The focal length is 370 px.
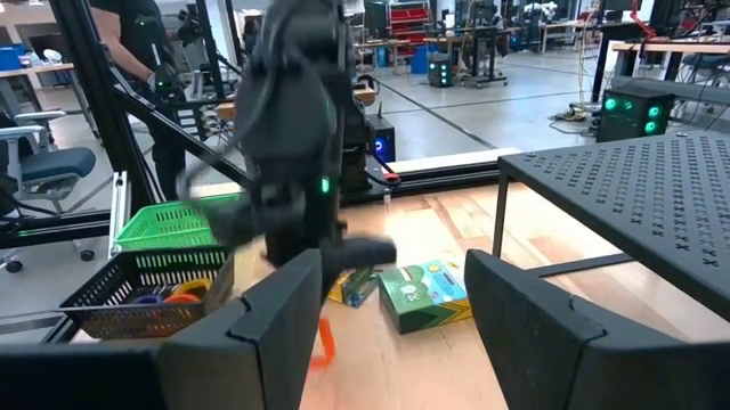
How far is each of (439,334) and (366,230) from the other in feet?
0.75

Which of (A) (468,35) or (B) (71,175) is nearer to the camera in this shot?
(B) (71,175)

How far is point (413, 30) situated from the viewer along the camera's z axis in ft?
17.14

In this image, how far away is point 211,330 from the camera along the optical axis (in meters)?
0.06

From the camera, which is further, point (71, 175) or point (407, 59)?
point (407, 59)

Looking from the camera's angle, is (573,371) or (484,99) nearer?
(573,371)

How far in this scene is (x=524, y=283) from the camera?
0.263 ft

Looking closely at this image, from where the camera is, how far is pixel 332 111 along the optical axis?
0.24 meters

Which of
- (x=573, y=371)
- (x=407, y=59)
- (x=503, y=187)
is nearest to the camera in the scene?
(x=573, y=371)

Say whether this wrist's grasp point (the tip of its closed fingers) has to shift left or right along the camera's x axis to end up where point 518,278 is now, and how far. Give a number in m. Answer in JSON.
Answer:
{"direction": "right", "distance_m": 0.024}

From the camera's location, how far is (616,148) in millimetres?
364

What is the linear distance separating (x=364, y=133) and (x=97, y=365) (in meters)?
0.58

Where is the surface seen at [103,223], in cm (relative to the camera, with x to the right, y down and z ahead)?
(-44.7, 3.7, 63.1)

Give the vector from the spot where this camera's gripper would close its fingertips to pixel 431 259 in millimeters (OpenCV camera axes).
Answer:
(80, 56, 379)

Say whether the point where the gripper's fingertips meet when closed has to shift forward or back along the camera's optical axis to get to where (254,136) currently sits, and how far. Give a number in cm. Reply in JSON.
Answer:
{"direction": "forward", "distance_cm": 12.9}

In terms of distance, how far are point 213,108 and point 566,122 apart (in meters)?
3.44

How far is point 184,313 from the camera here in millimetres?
372

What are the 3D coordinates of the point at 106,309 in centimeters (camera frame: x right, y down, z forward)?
(-25.2, 10.5, 36.0)

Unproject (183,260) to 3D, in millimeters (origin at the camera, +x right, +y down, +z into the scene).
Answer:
(-224, 72, 459)

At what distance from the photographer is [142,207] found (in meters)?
0.56

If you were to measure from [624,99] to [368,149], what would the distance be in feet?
10.29

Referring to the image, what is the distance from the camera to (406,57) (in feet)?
18.47

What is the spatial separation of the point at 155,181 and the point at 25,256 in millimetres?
2441

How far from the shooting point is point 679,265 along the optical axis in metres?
0.20

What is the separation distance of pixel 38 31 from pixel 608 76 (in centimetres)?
629.5

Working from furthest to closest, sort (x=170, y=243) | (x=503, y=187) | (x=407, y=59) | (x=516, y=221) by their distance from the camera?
(x=407, y=59) → (x=516, y=221) → (x=170, y=243) → (x=503, y=187)

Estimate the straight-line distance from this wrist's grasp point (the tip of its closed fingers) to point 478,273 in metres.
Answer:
0.02
